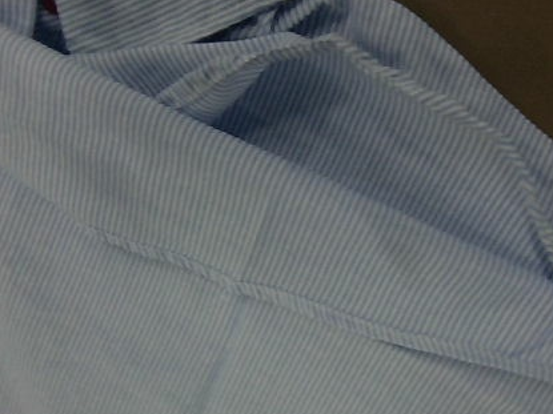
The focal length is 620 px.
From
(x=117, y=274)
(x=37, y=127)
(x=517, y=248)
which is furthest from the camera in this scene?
(x=117, y=274)

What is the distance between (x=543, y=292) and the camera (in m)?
0.209

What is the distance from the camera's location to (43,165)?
245mm

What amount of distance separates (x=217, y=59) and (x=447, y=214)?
0.332ft

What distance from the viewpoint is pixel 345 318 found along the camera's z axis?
0.230 meters

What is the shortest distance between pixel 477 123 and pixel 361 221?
5.3 cm

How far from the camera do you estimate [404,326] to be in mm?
222

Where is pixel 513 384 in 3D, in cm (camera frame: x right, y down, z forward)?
(8.7, 6.5, 21.7)

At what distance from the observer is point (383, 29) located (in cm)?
21.6

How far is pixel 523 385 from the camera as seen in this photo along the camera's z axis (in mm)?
216

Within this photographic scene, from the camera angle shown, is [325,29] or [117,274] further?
[117,274]

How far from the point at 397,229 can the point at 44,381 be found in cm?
17.7

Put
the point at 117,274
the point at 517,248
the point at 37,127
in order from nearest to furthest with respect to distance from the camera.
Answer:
the point at 517,248 < the point at 37,127 < the point at 117,274

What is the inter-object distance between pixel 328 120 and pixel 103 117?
80 millimetres

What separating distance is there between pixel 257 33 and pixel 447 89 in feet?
0.233

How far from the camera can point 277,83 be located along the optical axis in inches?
9.07

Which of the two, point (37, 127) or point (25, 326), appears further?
point (25, 326)

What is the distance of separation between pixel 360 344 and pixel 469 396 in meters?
0.045

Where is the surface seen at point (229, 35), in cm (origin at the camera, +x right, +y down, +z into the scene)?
(-1.7, -6.3, 23.0)

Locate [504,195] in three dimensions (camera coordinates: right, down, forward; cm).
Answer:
(8.2, -0.4, 21.5)

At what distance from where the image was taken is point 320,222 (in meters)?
0.222

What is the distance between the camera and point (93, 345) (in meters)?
0.272
